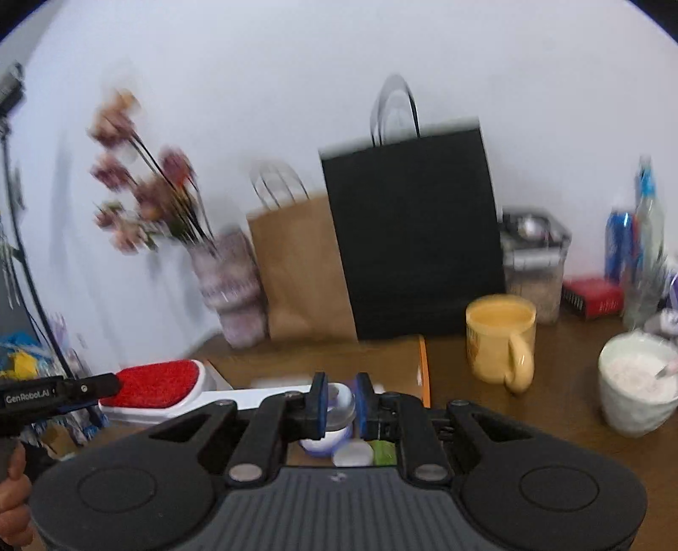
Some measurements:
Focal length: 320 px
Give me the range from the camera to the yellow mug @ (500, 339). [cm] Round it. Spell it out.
Thirty-three centimetres.
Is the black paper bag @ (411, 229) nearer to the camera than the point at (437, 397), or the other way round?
The point at (437, 397).
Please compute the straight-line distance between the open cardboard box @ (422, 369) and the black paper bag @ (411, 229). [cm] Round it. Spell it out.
Twenty-two centimetres.
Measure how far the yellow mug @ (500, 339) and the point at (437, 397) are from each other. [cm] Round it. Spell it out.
Eleven centimetres.
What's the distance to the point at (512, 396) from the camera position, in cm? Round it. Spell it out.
Thirty-three centimetres.
